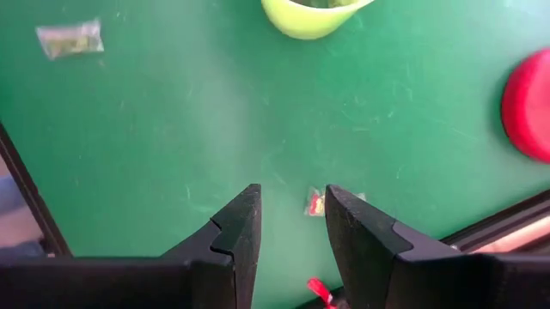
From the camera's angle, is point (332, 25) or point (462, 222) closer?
point (332, 25)

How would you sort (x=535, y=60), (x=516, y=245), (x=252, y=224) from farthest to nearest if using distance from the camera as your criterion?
(x=516, y=245) → (x=535, y=60) → (x=252, y=224)

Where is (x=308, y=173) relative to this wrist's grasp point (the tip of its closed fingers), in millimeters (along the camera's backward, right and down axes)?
(-244, 33, 8)

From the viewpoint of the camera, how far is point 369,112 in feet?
1.146

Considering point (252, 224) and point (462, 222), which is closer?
point (252, 224)

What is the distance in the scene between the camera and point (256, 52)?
344 mm

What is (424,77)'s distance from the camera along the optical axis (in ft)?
1.142

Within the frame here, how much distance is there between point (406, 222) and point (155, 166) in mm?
327

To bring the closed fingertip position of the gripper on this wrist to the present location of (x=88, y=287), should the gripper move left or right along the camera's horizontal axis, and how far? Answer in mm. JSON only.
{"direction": "left", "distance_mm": 34}

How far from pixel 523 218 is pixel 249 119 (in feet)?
1.197

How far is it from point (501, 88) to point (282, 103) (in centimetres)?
27.9

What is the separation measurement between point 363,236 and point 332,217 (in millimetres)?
24

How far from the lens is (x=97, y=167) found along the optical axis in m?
0.350

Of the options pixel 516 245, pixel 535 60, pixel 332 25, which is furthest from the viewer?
pixel 516 245

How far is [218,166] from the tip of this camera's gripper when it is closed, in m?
0.255

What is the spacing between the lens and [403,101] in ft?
1.146

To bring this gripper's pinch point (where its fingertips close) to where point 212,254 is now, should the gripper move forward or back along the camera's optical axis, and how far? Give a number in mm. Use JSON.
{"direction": "back", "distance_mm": 50}

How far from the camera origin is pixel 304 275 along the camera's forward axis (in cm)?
36.0

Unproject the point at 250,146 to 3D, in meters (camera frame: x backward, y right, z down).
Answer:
(-0.351, -0.028, -0.008)

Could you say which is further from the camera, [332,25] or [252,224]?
[332,25]

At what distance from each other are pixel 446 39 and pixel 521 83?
0.102 metres

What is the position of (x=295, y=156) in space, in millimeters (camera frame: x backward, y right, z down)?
(-351, 27, 5)

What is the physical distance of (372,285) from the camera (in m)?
0.068

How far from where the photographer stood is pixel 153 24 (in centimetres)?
34.1

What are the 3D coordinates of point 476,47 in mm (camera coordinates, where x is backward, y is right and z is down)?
(-347, 256, -132)

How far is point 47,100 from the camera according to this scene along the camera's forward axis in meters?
0.344

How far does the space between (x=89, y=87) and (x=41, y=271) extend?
0.380 meters
